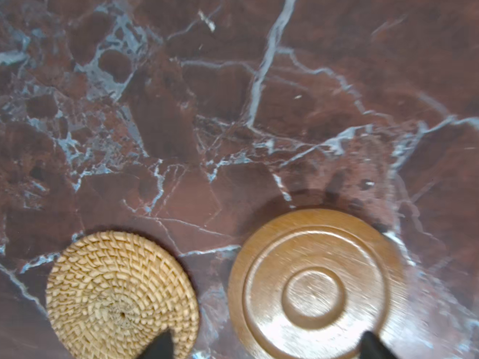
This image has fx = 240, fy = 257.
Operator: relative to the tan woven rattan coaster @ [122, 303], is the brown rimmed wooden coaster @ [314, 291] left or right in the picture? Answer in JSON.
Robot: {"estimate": "right"}
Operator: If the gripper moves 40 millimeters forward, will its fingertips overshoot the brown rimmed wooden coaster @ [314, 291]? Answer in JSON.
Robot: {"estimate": false}
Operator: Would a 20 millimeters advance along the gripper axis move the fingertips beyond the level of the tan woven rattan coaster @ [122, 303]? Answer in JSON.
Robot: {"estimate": false}
